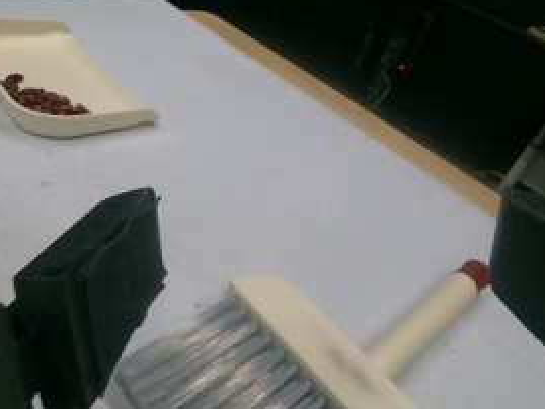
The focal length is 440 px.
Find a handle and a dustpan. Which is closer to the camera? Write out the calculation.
Handle: at (444, 304), depth: about 27.1 cm
Dustpan: at (27, 47), depth: about 40.6 cm
Comparison: 27.1 < 40.6
Answer: handle
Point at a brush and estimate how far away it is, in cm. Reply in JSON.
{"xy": [254, 375], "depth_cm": 20.1}
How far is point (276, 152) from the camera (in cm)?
39.3
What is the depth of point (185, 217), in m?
0.29
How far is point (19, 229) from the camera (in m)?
0.25
